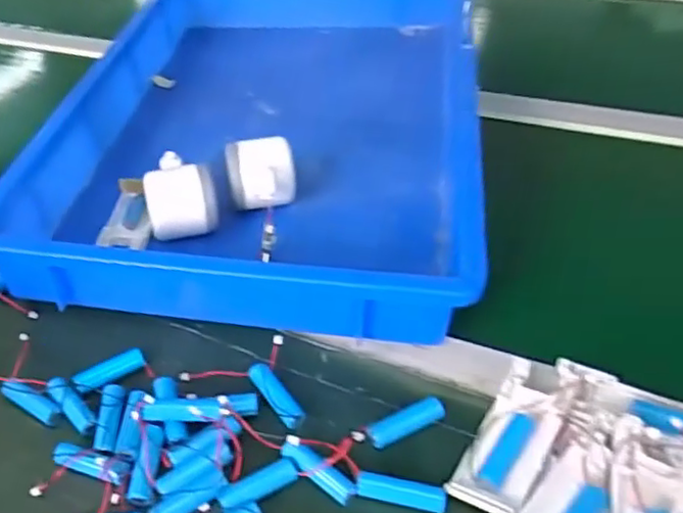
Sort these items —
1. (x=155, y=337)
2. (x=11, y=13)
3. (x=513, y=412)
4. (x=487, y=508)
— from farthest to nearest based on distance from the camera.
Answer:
(x=11, y=13), (x=155, y=337), (x=513, y=412), (x=487, y=508)

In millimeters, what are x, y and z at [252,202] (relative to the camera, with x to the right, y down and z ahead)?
(-75, -44, 534)

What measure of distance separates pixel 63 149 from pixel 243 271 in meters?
0.219

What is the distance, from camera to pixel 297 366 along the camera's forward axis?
459mm

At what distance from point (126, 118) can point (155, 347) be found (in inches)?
12.25

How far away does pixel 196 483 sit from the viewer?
38.2cm

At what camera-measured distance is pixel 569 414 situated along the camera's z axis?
16.67 inches

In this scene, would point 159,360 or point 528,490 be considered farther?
point 159,360

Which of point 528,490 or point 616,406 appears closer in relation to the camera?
point 528,490

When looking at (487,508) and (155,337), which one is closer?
(487,508)

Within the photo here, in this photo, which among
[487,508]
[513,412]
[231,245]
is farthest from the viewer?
[231,245]

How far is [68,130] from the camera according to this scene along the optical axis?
0.554m

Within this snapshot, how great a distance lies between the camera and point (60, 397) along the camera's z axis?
16.49 inches

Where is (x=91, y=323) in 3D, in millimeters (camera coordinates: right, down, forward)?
(-193, 51, 478)

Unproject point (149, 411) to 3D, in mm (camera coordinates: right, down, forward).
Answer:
(-124, 100, 404)

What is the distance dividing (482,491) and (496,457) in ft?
0.080

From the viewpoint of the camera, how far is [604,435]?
1.307 feet

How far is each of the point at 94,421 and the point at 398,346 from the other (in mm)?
222

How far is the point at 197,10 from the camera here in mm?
823

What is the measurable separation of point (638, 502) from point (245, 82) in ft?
1.823

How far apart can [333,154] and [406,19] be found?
0.276 meters

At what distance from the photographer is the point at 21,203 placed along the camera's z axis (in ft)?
1.617

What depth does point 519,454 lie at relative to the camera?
0.405 metres
